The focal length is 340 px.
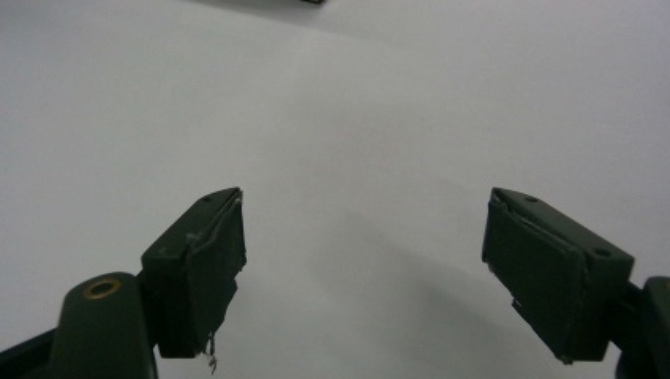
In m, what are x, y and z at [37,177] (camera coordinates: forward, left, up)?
(0.163, 0.142, 0.005)

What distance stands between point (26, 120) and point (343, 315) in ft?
0.643

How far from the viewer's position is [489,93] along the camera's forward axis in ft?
0.553

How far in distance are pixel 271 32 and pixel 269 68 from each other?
1.25 inches

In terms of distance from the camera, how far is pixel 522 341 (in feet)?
0.377

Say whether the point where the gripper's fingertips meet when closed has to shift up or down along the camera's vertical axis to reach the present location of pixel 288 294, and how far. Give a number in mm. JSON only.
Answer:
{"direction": "down", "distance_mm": 33}

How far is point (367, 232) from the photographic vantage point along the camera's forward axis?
0.138 metres

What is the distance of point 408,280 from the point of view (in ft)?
0.418

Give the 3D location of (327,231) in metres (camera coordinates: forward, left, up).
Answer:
(0.139, 0.003, -0.017)

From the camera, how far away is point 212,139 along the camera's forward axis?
0.167 m

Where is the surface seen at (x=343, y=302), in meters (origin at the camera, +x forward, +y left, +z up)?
(0.125, -0.003, -0.041)

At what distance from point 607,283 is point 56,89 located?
0.841 feet

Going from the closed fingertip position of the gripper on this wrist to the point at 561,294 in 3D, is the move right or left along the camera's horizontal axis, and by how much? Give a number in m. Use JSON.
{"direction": "right", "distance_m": 0.036}

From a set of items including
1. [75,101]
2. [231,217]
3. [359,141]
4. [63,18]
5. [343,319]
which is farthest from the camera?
[63,18]

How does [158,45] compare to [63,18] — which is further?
[63,18]

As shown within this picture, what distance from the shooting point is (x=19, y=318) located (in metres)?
0.130

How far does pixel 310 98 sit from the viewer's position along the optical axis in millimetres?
176

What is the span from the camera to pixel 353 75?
182mm

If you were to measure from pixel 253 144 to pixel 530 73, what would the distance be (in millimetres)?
143

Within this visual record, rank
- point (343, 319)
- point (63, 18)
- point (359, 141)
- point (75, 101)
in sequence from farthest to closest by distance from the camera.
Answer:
point (63, 18), point (75, 101), point (359, 141), point (343, 319)

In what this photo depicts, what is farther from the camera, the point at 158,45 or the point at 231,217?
the point at 158,45

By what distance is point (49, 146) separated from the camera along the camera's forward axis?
0.565 ft

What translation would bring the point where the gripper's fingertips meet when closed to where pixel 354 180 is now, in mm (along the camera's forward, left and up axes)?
(37, 0, 10)

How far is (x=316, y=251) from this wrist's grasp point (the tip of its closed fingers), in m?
0.033

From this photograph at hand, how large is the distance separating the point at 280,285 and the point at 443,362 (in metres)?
0.063

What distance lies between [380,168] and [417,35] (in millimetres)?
93

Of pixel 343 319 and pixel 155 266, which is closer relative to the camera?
pixel 155 266
